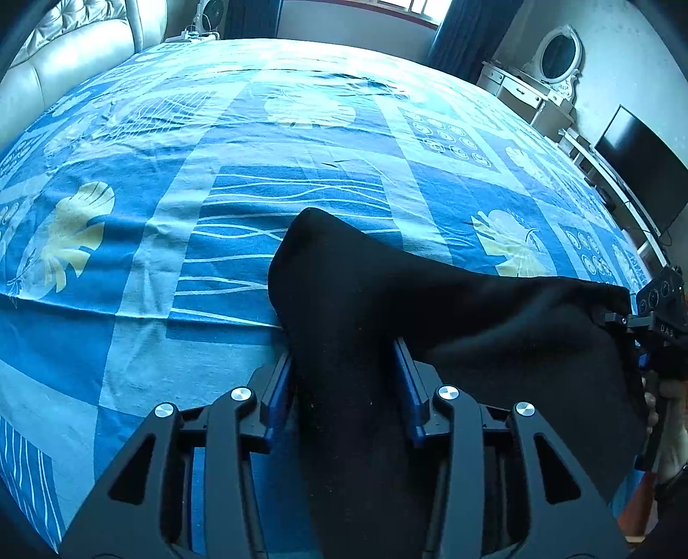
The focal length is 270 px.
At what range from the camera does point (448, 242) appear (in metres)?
0.20

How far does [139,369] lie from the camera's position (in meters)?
0.10

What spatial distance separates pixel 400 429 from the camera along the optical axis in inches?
4.13

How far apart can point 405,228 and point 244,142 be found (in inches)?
7.12

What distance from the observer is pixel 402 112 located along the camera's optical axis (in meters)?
0.38

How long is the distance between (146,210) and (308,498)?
0.22 m

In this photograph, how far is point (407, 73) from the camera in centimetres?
67.3

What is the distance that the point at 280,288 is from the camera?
0.13 meters

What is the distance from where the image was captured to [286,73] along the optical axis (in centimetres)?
40.8

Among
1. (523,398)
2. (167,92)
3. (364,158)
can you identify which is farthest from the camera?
(167,92)

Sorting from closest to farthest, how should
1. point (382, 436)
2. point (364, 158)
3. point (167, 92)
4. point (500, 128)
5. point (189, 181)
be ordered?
point (382, 436) → point (189, 181) → point (364, 158) → point (167, 92) → point (500, 128)

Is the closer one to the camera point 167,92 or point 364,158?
point 364,158

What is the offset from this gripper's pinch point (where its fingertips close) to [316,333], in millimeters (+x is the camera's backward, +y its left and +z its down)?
(20, 11, -11)

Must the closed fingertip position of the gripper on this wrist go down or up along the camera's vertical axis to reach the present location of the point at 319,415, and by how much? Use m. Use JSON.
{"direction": "down", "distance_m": 0.021}

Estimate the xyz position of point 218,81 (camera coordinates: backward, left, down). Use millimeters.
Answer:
(-350, 234, -367)

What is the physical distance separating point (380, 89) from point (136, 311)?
0.56 metres

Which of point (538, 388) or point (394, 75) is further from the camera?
point (394, 75)

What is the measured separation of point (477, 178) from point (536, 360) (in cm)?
24.4

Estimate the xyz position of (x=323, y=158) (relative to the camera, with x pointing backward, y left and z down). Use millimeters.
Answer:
(-234, 20, -114)

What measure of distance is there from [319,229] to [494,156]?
1.343 feet

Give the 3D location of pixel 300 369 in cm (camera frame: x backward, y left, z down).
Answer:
(-10.5, 1.8, 3.8)

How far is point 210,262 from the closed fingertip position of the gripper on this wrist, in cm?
9.4

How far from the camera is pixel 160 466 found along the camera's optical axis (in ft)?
0.13

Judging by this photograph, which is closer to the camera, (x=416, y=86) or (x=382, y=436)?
(x=382, y=436)

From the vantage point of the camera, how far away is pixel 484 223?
0.768 ft

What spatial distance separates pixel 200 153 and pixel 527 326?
1.025 feet

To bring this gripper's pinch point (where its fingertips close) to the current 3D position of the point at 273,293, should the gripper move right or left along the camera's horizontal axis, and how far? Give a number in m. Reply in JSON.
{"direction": "left", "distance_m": 0.036}
